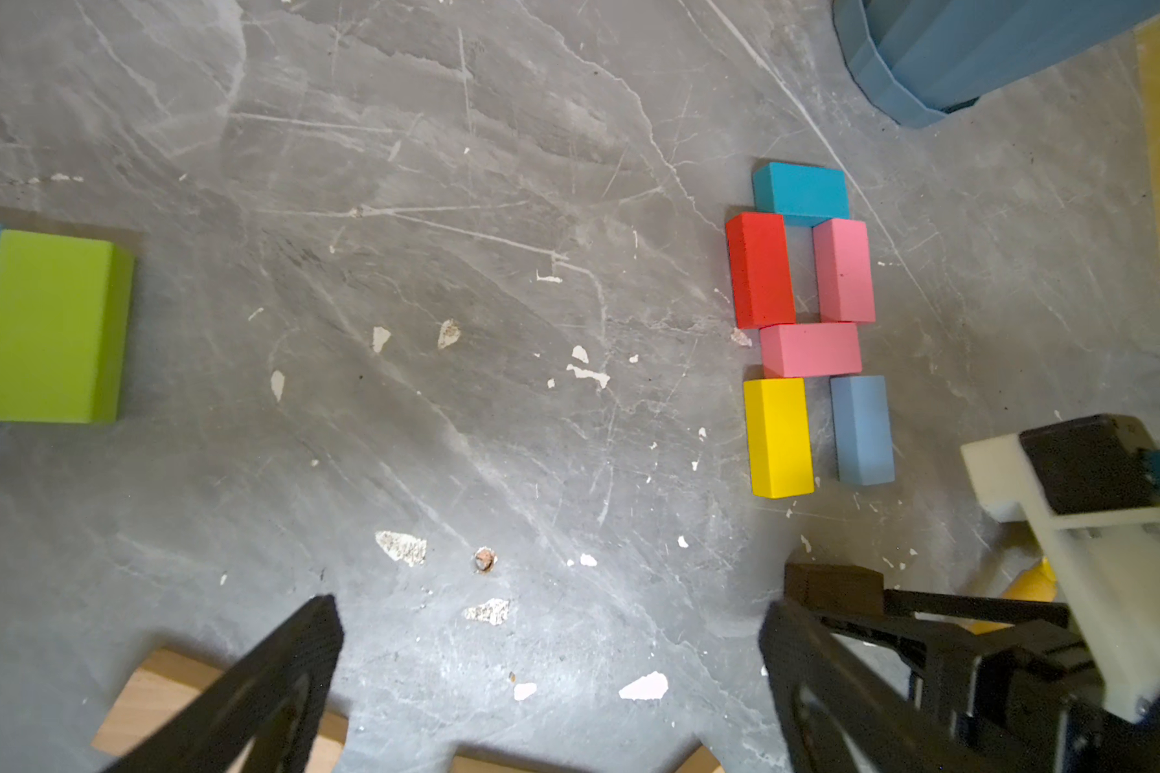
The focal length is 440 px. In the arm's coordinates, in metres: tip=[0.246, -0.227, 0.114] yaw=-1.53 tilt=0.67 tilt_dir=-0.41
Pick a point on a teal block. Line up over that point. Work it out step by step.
Teal block: pixel (799, 191)
Spot straight below the gripper: (464, 524)
Offset right in the image ≈ 0.193 m
Offset up in the image ≈ 0.171 m
Image right, in the arm's axes = (cos(yaw), sin(yaw)) = (cos(-1.53), sin(-1.53)) = (0.041, -0.999)
Image up, in the arm's axes = (-sin(yaw), cos(yaw)) = (0.999, 0.041)
Move = offset right * image right + offset up * image up = 0.193 * (0.041, -0.999) + 0.171 * (0.999, 0.041) = (0.179, -0.186) m
New position = tip + move = (0.246, -0.227) + (0.179, -0.186) = (0.425, -0.413) m
Length of the move = sqrt(0.179^2 + (-0.186)^2) = 0.258 m
Lined up already (within 0.02 m)? 0.258 >= 0.02, so no
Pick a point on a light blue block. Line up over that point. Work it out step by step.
Light blue block: pixel (863, 431)
Spot straight below the gripper: (464, 524)
Offset right in the image ≈ 0.235 m
Offset up in the image ≈ 0.038 m
Image right, in the arm's axes = (cos(yaw), sin(yaw)) = (cos(-1.53), sin(-1.53)) = (0.041, -0.999)
Image up, in the arm's axes = (-sin(yaw), cos(yaw)) = (0.999, 0.041)
Move = offset right * image right + offset up * image up = 0.235 * (0.041, -0.999) + 0.038 * (0.999, 0.041) = (0.048, -0.233) m
New position = tip + move = (0.246, -0.227) + (0.048, -0.233) = (0.294, -0.460) m
Length of the move = sqrt(0.048^2 + (-0.233)^2) = 0.238 m
Lined up already (within 0.02 m)? 0.238 >= 0.02, so no
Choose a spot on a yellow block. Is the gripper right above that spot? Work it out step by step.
Yellow block: pixel (780, 437)
Spot straight below the gripper: (464, 524)
Offset right in the image ≈ 0.170 m
Offset up in the image ≈ 0.035 m
Image right, in the arm's axes = (cos(yaw), sin(yaw)) = (cos(-1.53), sin(-1.53)) = (0.041, -0.999)
Image up, in the arm's axes = (-sin(yaw), cos(yaw)) = (0.999, 0.041)
Move = offset right * image right + offset up * image up = 0.170 * (0.041, -0.999) + 0.035 * (0.999, 0.041) = (0.042, -0.168) m
New position = tip + move = (0.246, -0.227) + (0.042, -0.168) = (0.288, -0.395) m
Length of the move = sqrt(0.042^2 + (-0.168)^2) = 0.173 m
Lined up (within 0.02 m)? 0.173 >= 0.02, so no
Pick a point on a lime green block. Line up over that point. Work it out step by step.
Lime green block: pixel (48, 325)
Spot straight below the gripper: (464, 524)
Offset right in the image ≈ -0.143 m
Offset up in the image ≈ 0.072 m
Image right, in the arm's axes = (cos(yaw), sin(yaw)) = (cos(-1.53), sin(-1.53)) = (0.041, -0.999)
Image up, in the arm's axes = (-sin(yaw), cos(yaw)) = (0.999, 0.041)
Move = offset right * image right + offset up * image up = -0.143 * (0.041, -0.999) + 0.072 * (0.999, 0.041) = (0.066, 0.146) m
New position = tip + move = (0.246, -0.227) + (0.066, 0.146) = (0.312, -0.081) m
Length of the move = sqrt(0.066^2 + 0.146^2) = 0.160 m
Lined up already (within 0.02 m)? 0.160 >= 0.02, so no
